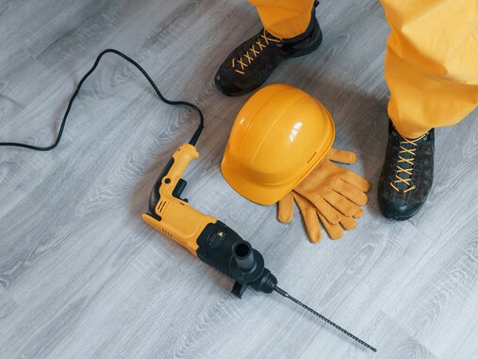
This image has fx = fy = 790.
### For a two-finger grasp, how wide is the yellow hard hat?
0.25 metres.

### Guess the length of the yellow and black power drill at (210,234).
0.56 metres.

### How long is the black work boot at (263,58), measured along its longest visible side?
0.27 metres.

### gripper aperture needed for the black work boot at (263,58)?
0.09 metres.

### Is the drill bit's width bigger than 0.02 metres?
No.

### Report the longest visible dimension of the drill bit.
0.24 metres.

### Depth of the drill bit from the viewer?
1.58 metres.

